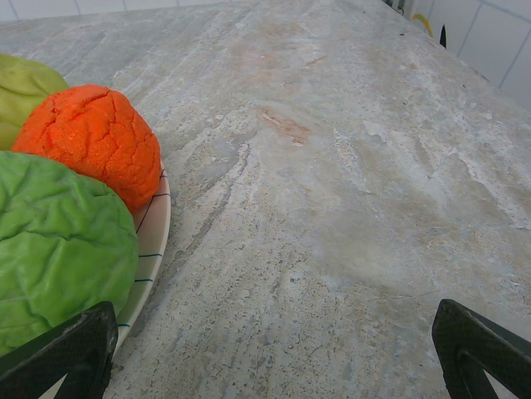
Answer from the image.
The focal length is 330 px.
Distance from the fingertips to the orange fruit at [91, 141]: 98 millimetres.
Relative to my fingers, the green fruit at [58, 241] is on my left.
